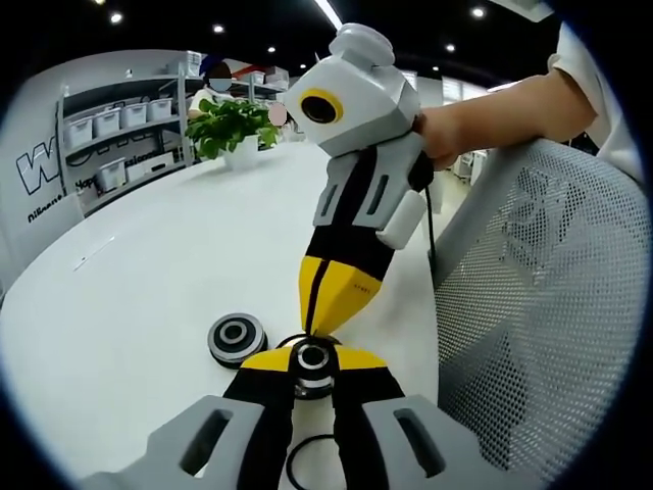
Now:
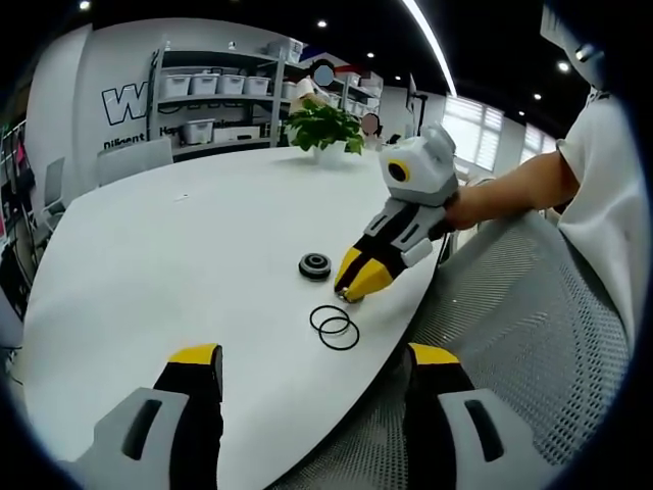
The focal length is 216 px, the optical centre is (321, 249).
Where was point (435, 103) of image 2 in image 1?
hidden
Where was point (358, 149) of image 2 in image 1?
[272, 138]
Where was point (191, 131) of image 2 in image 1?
[104, 177]
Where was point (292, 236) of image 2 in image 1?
[197, 284]
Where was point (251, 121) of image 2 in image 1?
[163, 149]
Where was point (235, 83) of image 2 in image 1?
[137, 112]
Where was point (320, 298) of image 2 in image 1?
hidden
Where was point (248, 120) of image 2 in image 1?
[160, 149]
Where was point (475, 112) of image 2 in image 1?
hidden
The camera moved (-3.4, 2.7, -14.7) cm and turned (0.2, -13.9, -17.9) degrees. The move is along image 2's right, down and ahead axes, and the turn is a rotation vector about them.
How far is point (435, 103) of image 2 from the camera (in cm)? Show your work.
Match in image 1: hidden, so can't triangulate
Depth by eye ≈ 402.5 cm
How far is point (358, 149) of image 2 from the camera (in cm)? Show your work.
Match in image 1: (272, 138)
Lens distortion: too large to triangulate
Depth by eye ≈ 82.3 cm
